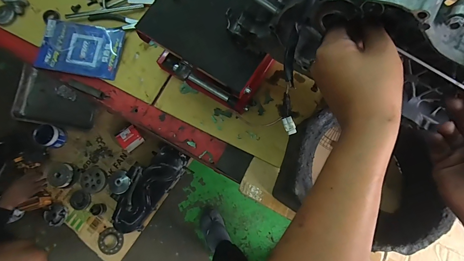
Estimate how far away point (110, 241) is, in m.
1.175
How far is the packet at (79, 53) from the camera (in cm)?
63.1
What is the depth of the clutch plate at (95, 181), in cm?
122.5
